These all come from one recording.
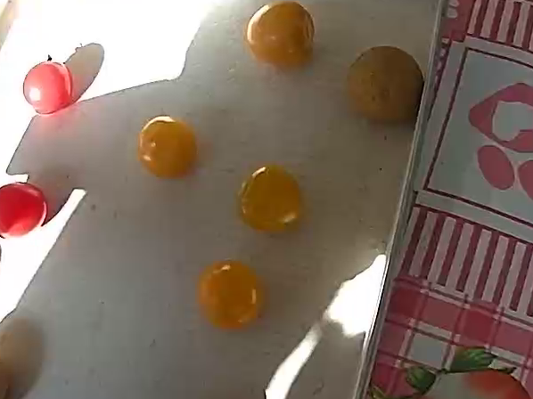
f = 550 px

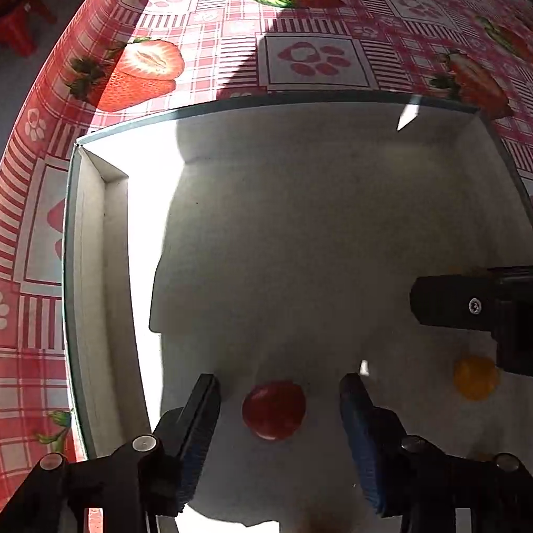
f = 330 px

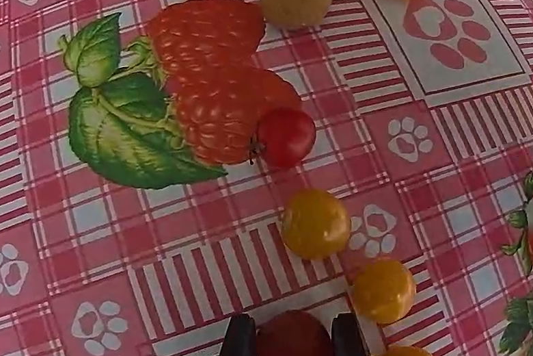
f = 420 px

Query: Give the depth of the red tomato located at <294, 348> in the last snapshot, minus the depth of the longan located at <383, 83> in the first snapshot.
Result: -5.3 centimetres
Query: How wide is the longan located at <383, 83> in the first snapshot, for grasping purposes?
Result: 2.6 centimetres
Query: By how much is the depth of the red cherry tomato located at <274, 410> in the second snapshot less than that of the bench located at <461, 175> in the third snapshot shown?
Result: 4.7 centimetres
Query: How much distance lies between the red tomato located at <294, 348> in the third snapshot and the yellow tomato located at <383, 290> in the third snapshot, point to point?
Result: 3.4 centimetres
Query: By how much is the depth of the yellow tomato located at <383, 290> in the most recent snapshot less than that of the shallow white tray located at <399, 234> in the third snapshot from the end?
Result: 2.2 centimetres
